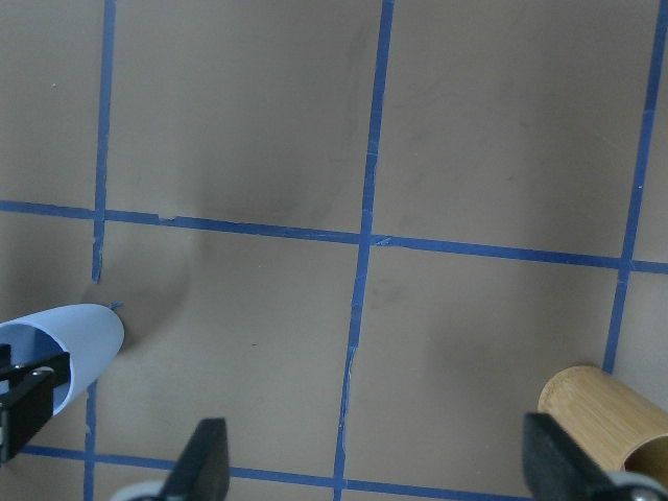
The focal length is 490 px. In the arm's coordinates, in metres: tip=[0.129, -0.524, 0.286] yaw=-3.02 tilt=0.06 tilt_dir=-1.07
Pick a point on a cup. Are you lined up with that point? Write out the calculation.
Cup: pixel (87, 331)
Spot straight below the gripper: (358, 296)
Offset right in the picture ≈ -0.219 m
Offset up in the picture ≈ -0.014 m
Picture right, in the arm's axes = (cos(yaw), sin(yaw)) = (cos(-3.02), sin(-3.02)) = (-0.993, -0.121)
Picture up, in the arm's axes = (-sin(yaw), cos(yaw)) = (0.121, -0.993)
Move = offset right · picture right + offset up · picture up = -0.219 · (-0.993, -0.121) + (-0.014) · (0.121, -0.993) = (0.216, 0.040) m
Target = tip + move = (0.129, -0.524) + (0.216, 0.040) = (0.345, -0.484) m
Length of the move = √(0.216² + 0.040²) = 0.220 m
Lined up (within 0.02 m)? 0.220 ≥ 0.02, so no
